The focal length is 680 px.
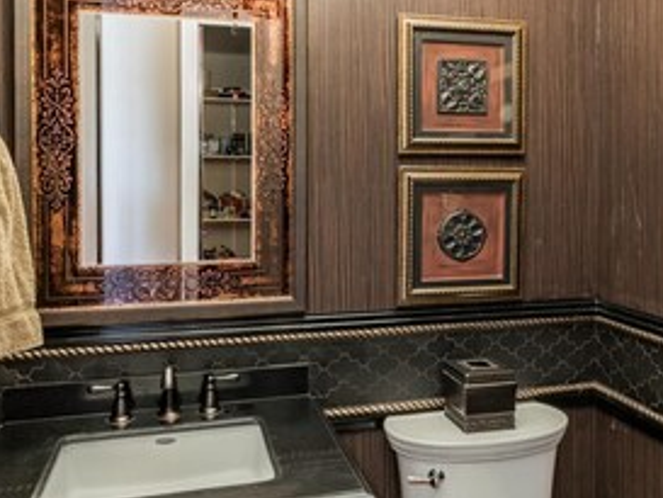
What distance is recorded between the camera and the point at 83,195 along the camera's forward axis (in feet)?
5.38

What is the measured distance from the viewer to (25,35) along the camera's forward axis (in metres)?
1.56

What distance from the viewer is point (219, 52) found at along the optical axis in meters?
1.66

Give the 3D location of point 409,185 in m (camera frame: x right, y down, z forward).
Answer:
(0.21, -0.17, 1.79)

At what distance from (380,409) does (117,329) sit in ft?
2.29

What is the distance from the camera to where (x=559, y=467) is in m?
2.00

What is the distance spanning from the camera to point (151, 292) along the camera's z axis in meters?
1.70

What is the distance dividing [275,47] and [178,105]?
281 millimetres

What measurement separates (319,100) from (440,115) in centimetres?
33

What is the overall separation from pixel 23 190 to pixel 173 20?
529 mm

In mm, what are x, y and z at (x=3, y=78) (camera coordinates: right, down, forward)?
(-746, -396, 1571)

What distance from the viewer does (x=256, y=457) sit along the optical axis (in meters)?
1.59

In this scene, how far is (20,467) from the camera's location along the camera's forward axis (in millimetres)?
1486

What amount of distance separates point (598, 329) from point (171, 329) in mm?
1197

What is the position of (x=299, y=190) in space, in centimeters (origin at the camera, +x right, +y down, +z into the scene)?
(-8, -16, 173)

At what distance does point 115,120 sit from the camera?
5.34 feet

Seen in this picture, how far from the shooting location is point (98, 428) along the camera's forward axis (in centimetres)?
166

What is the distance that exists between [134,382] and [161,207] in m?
0.43
